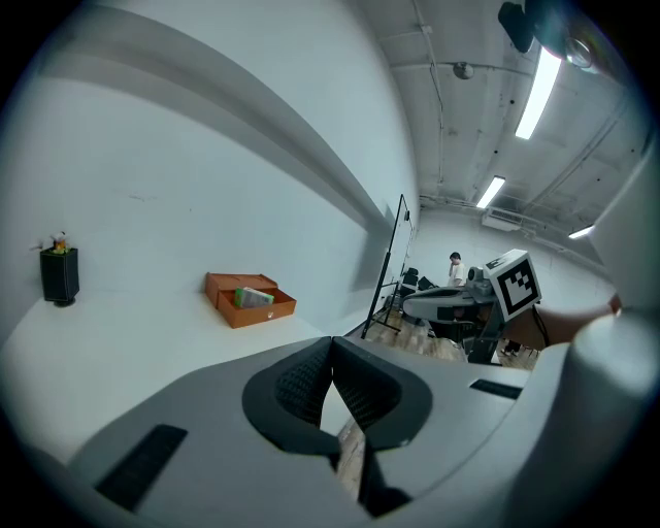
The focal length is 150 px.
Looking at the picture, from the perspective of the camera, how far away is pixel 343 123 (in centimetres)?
68.0

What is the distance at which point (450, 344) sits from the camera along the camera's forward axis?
2583mm

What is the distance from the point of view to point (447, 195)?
11.801 feet

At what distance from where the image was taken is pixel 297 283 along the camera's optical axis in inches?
39.21

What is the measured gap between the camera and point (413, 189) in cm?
295.2

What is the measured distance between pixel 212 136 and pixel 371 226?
169.1cm

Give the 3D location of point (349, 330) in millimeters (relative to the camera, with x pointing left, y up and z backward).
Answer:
(-259, -982, -2159)

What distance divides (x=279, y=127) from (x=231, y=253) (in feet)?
1.958

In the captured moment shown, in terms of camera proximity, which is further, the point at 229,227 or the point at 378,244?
the point at 378,244

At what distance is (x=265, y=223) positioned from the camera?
27.24 inches

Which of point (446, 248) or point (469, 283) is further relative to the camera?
point (446, 248)

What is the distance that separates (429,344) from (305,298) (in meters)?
2.788

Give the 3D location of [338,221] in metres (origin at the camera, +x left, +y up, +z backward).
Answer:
(-0.059, 0.332, -1.198)

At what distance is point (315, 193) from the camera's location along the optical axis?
90.5 centimetres

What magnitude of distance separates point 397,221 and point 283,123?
1.332m

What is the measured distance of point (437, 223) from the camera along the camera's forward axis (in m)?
4.370

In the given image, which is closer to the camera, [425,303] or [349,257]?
[425,303]
